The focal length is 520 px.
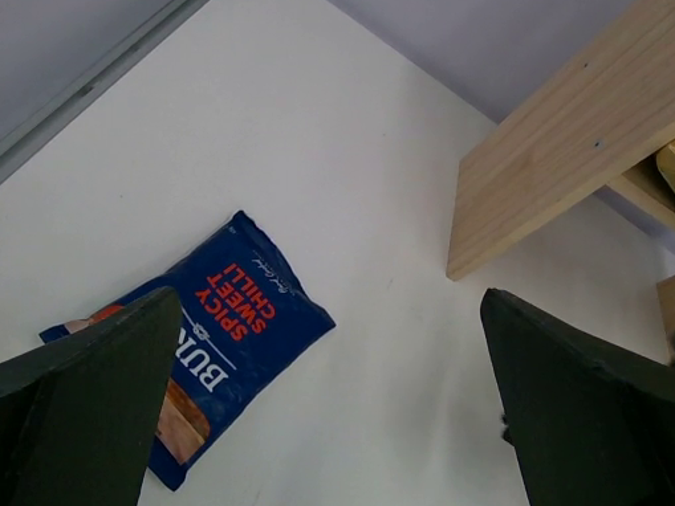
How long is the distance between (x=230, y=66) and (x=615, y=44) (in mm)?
399

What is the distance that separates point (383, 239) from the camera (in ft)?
1.84

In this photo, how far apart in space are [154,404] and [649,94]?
0.44 metres

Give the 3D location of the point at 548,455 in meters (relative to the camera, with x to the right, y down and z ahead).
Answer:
(0.044, 0.042, 0.107)

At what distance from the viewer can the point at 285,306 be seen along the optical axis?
1.438 feet

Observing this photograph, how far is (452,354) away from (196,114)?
35.8cm

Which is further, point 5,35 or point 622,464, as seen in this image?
point 5,35

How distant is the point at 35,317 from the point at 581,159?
1.506 feet

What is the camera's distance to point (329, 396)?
44.4 centimetres

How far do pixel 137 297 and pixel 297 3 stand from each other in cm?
50.3

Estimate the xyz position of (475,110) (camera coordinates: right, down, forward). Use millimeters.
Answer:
(211, -218, 783)

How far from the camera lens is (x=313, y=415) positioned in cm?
42.9

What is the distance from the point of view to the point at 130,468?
0.377 feet

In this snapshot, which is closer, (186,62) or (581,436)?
(581,436)

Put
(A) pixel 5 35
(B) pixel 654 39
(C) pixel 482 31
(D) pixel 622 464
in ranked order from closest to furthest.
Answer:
(D) pixel 622 464 < (A) pixel 5 35 < (B) pixel 654 39 < (C) pixel 482 31

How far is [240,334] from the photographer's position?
40.6cm

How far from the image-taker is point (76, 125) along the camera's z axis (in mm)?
451

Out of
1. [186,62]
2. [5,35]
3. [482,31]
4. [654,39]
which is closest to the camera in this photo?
[5,35]

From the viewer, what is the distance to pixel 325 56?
670 millimetres

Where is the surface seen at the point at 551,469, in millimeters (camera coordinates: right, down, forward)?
(44, 44, 106)

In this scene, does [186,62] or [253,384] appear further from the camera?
[186,62]

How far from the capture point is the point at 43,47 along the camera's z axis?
43.4cm

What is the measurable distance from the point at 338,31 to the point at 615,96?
0.40 meters
